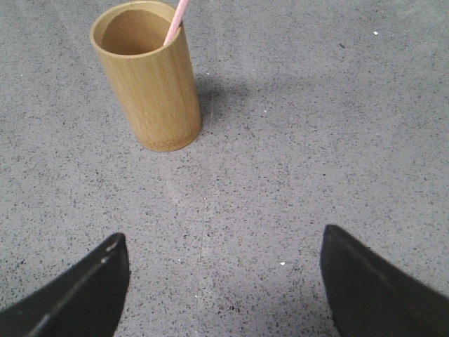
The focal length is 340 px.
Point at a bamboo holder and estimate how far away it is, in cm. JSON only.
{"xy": [149, 81], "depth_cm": 29.4}
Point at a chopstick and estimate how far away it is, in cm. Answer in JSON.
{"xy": [176, 20], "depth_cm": 28.4}
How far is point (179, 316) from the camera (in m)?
0.28
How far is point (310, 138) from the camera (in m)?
0.38
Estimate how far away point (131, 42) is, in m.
0.33
